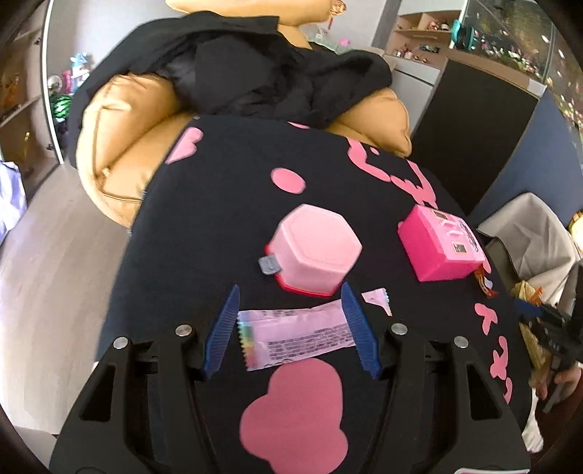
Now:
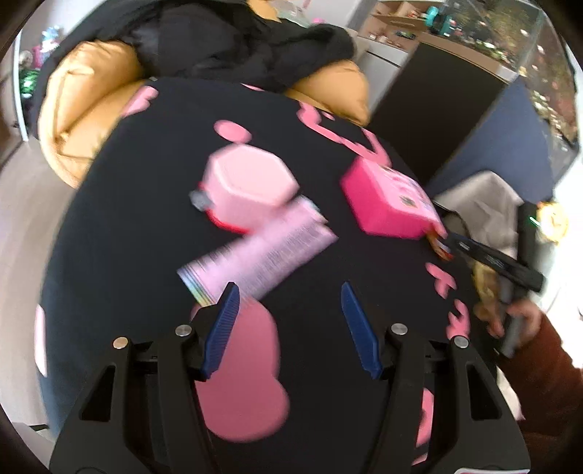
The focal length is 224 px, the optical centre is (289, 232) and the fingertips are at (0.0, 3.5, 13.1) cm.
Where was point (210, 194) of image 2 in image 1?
[277, 259]
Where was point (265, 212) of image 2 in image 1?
[334, 278]
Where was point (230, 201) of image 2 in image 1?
[301, 268]
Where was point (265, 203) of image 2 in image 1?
[335, 271]
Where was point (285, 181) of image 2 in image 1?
[351, 245]
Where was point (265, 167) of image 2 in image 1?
[332, 230]
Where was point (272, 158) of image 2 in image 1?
[336, 218]
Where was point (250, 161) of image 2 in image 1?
[316, 225]
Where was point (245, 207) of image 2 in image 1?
[316, 275]
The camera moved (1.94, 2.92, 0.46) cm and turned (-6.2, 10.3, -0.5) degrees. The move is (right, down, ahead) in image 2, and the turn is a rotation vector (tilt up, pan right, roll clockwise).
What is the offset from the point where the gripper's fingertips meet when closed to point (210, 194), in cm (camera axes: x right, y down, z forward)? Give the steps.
Match in image 1: (277, 259)
Lens distortion: small
With the camera's turn undone = (277, 259) rotated by (6.2, -10.3, 0.5) degrees = (236, 235)
Disparity in y = 235 - 194 = 41 px
Pixels from centre = 235 - 232 = 3 px
Depth = (focal length × move down - pixels from centre × move ahead) / disparity = (224 × 2.92 - 3 × 0.46) / 41 = (654.08 - 1.38) / 41 = 652.7 / 41 = 15.9 cm
Right of the camera ≈ -5.9 cm
Down from the camera ≈ -2.8 cm
From the fingertips = (right, down, depth) - fingertips = (-5.9, -2.8, 15.9) - (0.0, 3.5, 13.1) = (-5.9, -6.3, 2.8) cm
If I closed now, would that point be between the fingertips? no
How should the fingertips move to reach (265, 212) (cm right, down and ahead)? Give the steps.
Match in image 1: (334, 278)
Lens distortion: small
With the camera's turn undone = (334, 278) rotated by (6.2, -10.3, 0.5) degrees = (292, 253)
Disparity in y = 253 - 212 = 41 px
Pixels from centre = 253 - 232 = 21 px
Depth = (focal length × move down - pixels from centre × move ahead) / disparity = (224 × 2.92 - 21 × 0.46) / 41 = (654.08 - 9.66) / 41 = 644.42 / 41 = 15.7 cm
Right of the camera = (x - centre x) × depth / focal length = (265 - 289) × 15.7 / 224 = -1.7 cm
Down from the camera = (y - centre y) × depth / focal length = (212 - 232) × 15.7 / 224 = -1.4 cm
From the fingertips = (right, down, depth) - fingertips = (-1.7, -1.4, 15.7) - (0.0, 3.5, 13.1) = (-1.7, -4.9, 2.6) cm
If I closed now, would that point be between the fingertips? no
